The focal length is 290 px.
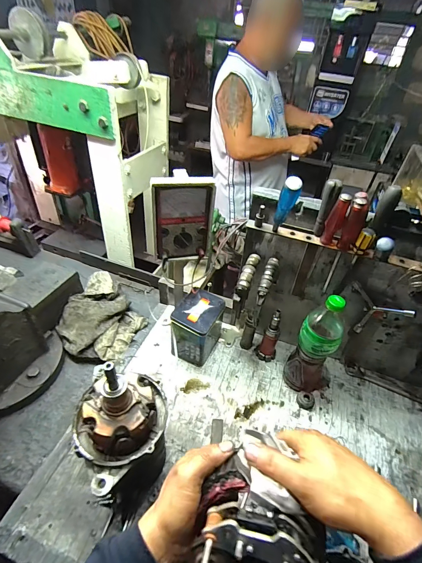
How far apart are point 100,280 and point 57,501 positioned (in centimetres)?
52.5

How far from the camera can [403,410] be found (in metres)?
0.675

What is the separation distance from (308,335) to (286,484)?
13.48 inches

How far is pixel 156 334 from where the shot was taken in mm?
789

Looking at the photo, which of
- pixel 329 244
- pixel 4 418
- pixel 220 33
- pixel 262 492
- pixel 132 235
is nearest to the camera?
pixel 262 492

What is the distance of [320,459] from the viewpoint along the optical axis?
27.9 cm

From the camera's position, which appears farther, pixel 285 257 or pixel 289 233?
pixel 285 257

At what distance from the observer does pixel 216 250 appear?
115.9 centimetres

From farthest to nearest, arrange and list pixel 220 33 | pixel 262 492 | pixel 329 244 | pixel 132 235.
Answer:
pixel 220 33 > pixel 132 235 > pixel 329 244 > pixel 262 492

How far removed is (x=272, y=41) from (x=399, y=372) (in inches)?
52.29

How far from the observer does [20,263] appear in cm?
100.7

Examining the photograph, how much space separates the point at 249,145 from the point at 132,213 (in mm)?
602

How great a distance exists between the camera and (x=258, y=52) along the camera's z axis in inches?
47.89

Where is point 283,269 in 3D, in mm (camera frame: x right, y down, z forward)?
(160, -26, 647)

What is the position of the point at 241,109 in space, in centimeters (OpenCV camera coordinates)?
(12.5, -69.4, 118.9)

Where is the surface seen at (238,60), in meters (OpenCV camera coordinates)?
(0.111, -0.892, 1.188)

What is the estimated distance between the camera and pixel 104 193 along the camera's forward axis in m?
0.960

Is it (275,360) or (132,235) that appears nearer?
(275,360)

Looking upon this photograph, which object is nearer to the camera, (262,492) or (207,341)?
(262,492)

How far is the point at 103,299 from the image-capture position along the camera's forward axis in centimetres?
82.5

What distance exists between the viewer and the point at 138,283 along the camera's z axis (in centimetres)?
96.5

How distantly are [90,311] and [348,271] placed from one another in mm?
623

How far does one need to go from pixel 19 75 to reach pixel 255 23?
890mm
